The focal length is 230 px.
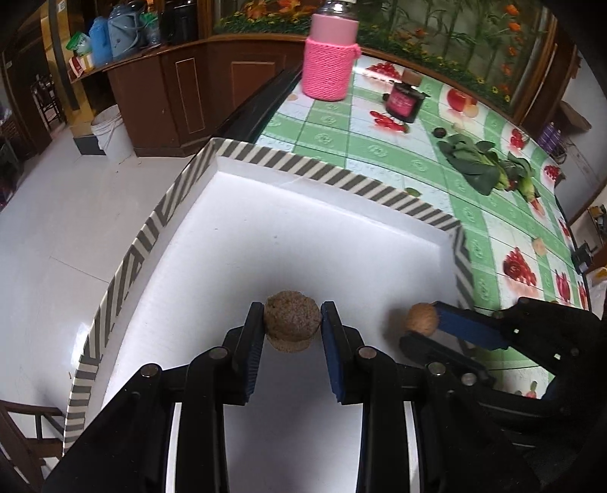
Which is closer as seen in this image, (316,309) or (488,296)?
(316,309)

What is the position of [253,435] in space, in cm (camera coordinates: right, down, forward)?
(-2.3, 10.9, 10.3)

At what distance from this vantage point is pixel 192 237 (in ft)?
0.52

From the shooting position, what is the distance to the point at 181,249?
0.15 meters

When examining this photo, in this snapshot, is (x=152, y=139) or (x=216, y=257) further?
(x=152, y=139)

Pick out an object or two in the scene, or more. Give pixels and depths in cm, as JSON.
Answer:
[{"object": "small dark pot", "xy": [403, 102], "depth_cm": 28.8}, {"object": "tray", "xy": [288, 167], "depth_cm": 17.7}, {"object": "pink knitted jar", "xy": [329, 57], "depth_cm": 24.5}, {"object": "smaller round brown fruit", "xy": [421, 318], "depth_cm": 11.4}, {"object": "rough brown fruit", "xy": [291, 322], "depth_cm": 10.7}]

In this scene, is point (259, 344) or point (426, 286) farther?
point (426, 286)

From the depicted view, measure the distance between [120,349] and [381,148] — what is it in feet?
1.07

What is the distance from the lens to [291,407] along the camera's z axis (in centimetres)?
11.5

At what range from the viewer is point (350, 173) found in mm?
168

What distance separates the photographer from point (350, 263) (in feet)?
0.55

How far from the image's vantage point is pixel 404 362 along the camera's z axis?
0.13 meters

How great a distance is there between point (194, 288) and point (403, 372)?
0.423ft

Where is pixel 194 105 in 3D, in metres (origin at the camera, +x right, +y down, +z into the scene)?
(-0.556, -0.819, 1.070)

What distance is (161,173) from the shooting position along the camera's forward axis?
3.992 feet

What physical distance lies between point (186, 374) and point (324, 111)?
344 millimetres

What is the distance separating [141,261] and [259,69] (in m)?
1.22

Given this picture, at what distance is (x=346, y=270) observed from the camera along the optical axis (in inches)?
6.46
